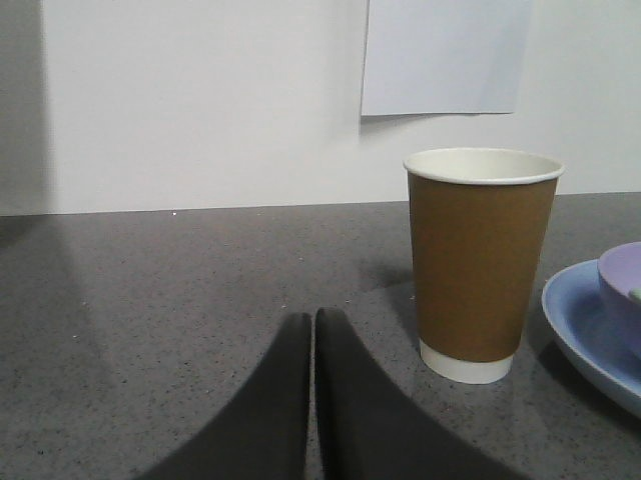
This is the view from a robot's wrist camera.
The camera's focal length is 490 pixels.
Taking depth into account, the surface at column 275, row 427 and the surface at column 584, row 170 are 0.70 metres apart.
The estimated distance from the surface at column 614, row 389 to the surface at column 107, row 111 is 0.57 metres.
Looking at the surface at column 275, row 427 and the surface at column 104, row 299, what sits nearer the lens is the surface at column 275, row 427.
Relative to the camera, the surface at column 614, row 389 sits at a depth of 0.25 metres.
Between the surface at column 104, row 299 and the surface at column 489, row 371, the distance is 0.28 metres.
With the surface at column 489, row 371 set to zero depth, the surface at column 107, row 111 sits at 0.31 metres.
